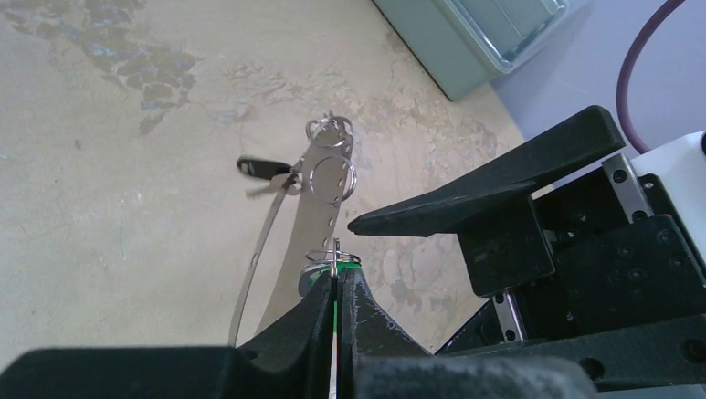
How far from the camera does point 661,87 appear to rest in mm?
572

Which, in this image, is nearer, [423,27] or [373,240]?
[373,240]

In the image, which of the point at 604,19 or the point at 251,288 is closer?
the point at 251,288

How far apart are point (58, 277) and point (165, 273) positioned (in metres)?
0.078

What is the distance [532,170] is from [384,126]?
15.45 inches

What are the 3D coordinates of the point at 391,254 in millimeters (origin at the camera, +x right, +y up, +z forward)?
(47, -67, 480)

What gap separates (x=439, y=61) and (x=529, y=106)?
24.3cm

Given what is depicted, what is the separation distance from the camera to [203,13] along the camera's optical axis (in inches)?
18.76

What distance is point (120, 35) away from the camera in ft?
1.369

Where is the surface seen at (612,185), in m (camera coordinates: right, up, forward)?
(0.115, 0.006, 0.170)

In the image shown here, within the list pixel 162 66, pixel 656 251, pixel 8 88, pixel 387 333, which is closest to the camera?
pixel 387 333

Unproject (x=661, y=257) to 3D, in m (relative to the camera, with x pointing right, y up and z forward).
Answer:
(0.120, -0.022, 0.146)

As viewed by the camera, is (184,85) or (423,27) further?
(423,27)

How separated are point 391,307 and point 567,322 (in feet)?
0.957

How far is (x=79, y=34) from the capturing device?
39.9cm

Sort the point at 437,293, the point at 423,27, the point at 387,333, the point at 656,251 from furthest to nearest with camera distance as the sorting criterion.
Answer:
the point at 423,27
the point at 437,293
the point at 656,251
the point at 387,333

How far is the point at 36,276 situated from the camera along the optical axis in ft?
1.029

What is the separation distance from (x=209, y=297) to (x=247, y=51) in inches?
11.71

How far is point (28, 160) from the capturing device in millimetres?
340

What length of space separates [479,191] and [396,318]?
31.3 cm

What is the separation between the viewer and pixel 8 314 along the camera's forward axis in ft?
0.978

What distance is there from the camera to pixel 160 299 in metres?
0.348

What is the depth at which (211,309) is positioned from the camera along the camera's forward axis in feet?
1.195
